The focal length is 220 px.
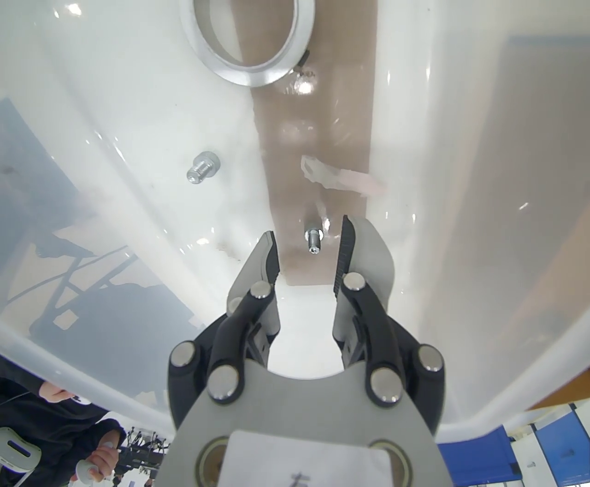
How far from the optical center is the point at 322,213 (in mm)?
144

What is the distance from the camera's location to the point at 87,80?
9.6cm

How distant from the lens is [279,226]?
0.151 metres

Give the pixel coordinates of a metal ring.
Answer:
(247, 41)

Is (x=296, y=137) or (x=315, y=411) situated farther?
(x=296, y=137)

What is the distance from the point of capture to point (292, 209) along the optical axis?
14.3cm

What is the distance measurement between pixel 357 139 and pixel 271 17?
0.213ft

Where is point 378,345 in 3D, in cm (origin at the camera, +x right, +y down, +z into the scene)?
(2.3, 3.4, 6.8)

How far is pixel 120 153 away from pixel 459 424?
0.805 ft

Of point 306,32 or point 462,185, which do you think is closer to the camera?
point 306,32

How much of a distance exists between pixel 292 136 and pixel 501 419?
16.2 centimetres

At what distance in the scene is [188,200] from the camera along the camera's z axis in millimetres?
139

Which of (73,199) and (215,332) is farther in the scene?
(73,199)

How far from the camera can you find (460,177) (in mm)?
127

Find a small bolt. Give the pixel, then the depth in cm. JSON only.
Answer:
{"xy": [313, 240], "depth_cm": 14.2}

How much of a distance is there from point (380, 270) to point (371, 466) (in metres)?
0.068

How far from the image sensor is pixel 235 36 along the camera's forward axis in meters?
0.089

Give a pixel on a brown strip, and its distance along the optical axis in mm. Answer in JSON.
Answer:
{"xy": [323, 114], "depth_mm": 109}

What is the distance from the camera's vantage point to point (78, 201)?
13.4cm

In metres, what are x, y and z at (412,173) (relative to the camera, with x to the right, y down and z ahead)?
(0.062, -0.035, 0.127)
